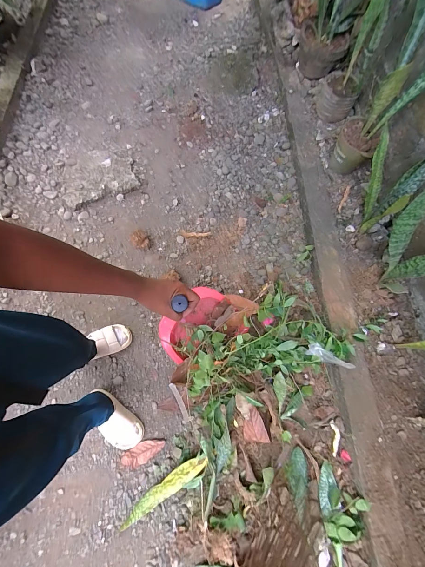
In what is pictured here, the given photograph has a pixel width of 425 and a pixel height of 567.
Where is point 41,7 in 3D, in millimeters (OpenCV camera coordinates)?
(-1073, -1727, 1633)

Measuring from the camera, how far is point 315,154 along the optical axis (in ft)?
4.180

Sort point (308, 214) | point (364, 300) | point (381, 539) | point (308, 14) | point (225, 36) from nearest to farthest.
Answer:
point (381, 539) < point (364, 300) < point (308, 214) < point (308, 14) < point (225, 36)

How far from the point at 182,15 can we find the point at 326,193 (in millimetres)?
1649

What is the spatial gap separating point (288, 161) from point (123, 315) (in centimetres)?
109.4

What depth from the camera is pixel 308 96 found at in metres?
1.392

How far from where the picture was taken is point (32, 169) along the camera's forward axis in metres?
1.274

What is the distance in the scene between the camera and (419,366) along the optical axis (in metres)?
0.968

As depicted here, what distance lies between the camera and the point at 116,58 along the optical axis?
159.7 cm

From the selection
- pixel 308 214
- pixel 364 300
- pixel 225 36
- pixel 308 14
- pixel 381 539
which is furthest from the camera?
pixel 225 36

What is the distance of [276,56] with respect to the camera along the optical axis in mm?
1519

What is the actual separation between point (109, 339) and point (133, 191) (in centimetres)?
70.2

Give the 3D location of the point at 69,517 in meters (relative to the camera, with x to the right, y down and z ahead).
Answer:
(-0.450, 0.735, 0.824)

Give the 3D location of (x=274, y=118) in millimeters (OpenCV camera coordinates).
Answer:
(335, -897, 1428)

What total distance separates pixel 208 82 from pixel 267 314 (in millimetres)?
1417

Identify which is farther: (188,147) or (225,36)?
(225,36)

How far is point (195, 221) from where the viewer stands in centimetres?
121.8

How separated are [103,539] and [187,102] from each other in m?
1.923

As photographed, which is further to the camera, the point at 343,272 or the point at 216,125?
the point at 216,125

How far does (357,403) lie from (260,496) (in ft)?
1.419

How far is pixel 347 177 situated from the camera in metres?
1.251

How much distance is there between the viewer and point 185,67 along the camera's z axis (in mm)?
1544

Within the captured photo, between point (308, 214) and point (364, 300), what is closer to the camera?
point (364, 300)
